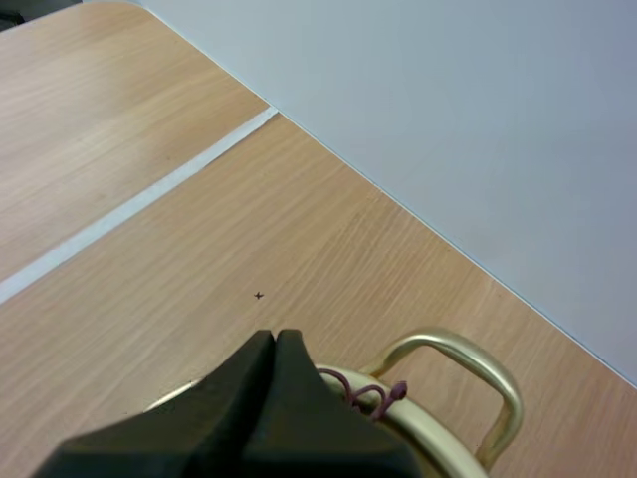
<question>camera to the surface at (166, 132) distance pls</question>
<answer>It's about 0.285 m away.</answer>
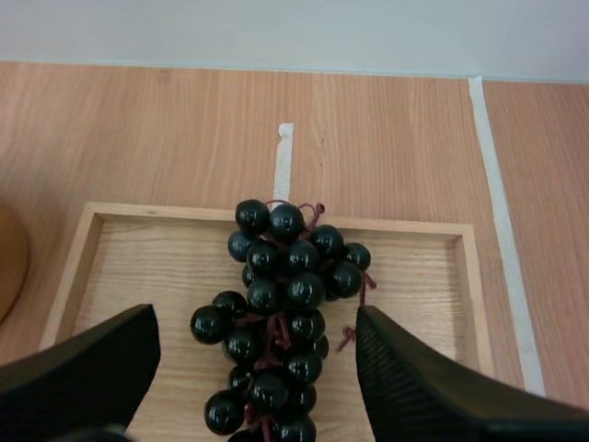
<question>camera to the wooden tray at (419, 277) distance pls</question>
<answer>It's about 0.235 m away.</answer>
